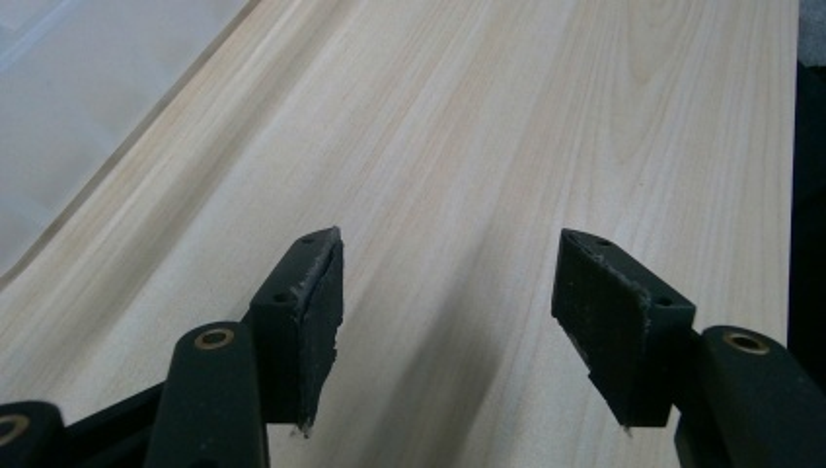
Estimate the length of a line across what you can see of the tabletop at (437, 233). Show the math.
Physical span ≈ 24.5 cm
Endpoints: (59, 233), (788, 233)
Apparent span = 788 - 59 = 729 px
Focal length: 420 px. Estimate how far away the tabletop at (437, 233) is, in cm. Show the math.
Depth = focal length * physical span / apparent span = 420 * 24.5 / 729 = 14.1 cm
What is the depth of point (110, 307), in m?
0.116
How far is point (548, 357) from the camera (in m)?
0.128
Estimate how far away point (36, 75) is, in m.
0.089
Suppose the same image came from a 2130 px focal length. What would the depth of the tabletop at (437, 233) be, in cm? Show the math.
Depth = focal length * physical span / apparent span = 2130 * 24.5 / 729 = 71.6 cm
